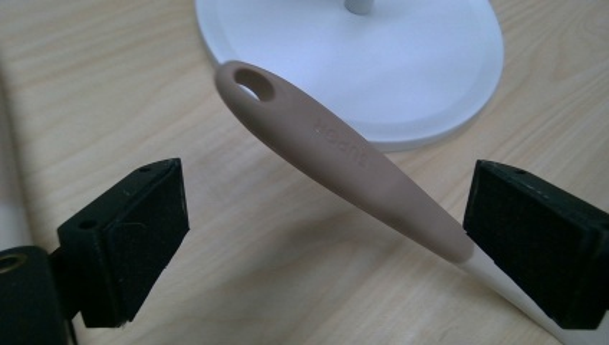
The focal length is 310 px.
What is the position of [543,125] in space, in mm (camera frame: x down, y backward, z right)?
(-32, -208, 161)

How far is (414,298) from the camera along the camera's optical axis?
15.1cm

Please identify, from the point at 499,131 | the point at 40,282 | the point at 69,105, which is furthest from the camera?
the point at 499,131

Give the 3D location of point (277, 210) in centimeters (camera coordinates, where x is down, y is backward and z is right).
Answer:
(1.9, -15.8, -1.3)

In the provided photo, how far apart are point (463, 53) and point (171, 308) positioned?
22.7cm

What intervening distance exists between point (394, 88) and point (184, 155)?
0.126 m

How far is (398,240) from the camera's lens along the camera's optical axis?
0.161 metres

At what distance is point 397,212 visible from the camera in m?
0.111

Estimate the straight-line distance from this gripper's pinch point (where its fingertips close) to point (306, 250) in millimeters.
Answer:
50

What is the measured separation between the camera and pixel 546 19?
25.4cm

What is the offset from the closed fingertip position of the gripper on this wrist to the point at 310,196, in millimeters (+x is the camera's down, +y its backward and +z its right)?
(5, -50, -6)

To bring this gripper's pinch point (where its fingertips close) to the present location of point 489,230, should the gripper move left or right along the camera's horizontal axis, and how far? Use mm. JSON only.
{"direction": "right", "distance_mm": 42}

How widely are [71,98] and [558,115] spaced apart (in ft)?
0.993

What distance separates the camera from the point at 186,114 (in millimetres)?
171

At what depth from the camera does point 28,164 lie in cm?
14.8

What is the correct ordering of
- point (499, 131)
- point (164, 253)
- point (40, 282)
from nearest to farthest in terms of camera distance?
1. point (40, 282)
2. point (164, 253)
3. point (499, 131)

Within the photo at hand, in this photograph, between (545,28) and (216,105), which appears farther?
(545,28)

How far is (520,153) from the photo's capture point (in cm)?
19.5

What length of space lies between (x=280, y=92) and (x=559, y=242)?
0.265 feet

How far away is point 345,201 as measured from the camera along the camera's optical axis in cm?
16.5

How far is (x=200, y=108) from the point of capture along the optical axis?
0.173 meters

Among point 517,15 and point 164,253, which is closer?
point 164,253

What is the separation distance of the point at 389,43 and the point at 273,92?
0.135m

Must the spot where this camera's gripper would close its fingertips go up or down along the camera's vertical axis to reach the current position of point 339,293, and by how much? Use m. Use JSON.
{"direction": "down", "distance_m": 0.050}

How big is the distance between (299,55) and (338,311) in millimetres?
142

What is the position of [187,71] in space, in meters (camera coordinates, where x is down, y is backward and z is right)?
(-0.059, -0.182, -0.068)

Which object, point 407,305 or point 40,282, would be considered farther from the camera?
point 407,305
